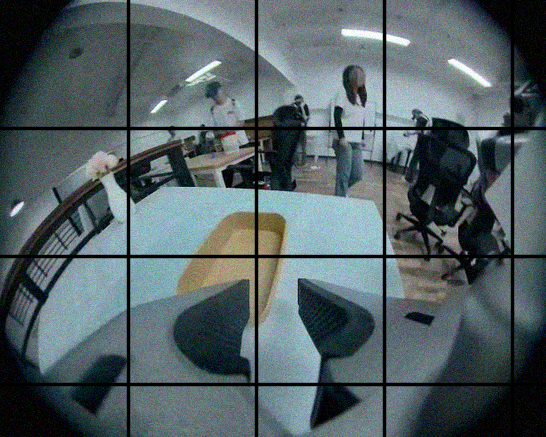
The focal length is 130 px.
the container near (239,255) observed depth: 19.1 centimetres
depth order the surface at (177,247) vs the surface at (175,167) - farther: The surface at (175,167)
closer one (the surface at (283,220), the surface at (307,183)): The surface at (283,220)
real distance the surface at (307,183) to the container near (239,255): 232.9 centimetres
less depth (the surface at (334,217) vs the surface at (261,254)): The surface at (261,254)
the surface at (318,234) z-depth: 21.5 centimetres
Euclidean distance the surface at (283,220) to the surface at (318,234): 7.3 centimetres
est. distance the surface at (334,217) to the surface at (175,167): 109.3 centimetres
